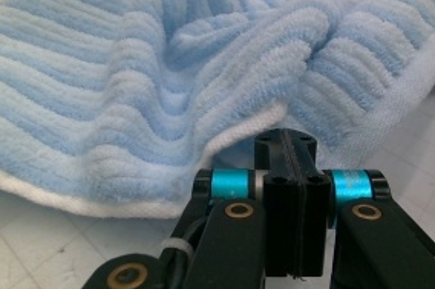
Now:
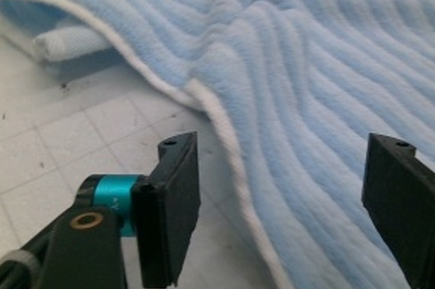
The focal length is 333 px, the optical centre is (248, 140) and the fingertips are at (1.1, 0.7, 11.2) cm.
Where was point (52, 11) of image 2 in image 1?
out of view
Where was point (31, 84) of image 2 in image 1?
out of view
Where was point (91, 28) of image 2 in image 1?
out of view
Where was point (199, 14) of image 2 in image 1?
[96, 94]
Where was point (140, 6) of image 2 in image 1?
[10, 111]
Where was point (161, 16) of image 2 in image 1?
[46, 110]
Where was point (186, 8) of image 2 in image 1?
[79, 91]
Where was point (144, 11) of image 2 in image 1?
[17, 116]
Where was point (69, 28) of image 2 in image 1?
out of view
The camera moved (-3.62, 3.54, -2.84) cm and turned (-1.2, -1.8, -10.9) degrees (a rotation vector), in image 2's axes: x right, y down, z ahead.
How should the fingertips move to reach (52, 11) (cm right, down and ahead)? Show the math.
In image 1: out of view, so can't triangulate
Estimated depth ~ 15.6 cm
Right of the camera = (x - centre x) * depth / focal length = (52 - 248) * 15.6 / 333 = -9.2 cm
Down from the camera = (y - centre y) * depth / focal length = (11 - 140) * 15.6 / 333 = -6.0 cm
From the fingertips = (right, down, depth) - fingertips = (-9.2, -6.0, 15.6) - (1.1, 0.7, 11.2) = (-10.3, -6.7, 4.4) cm
Between the fingers? no
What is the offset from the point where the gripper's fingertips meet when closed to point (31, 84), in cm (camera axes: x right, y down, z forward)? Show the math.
In image 1: out of view, so can't triangulate
Estimated depth ~ 15.0 cm
Right of the camera = (x - centre x) * depth / focal length = (31 - 248) * 15.0 / 333 = -9.8 cm
Down from the camera = (y - centre y) * depth / focal length = (84 - 140) * 15.0 / 333 = -2.5 cm
From the fingertips = (right, down, depth) - fingertips = (-9.8, -2.5, 15.0) - (1.1, 0.7, 11.2) = (-10.9, -3.2, 3.8) cm
Between the fingers? no
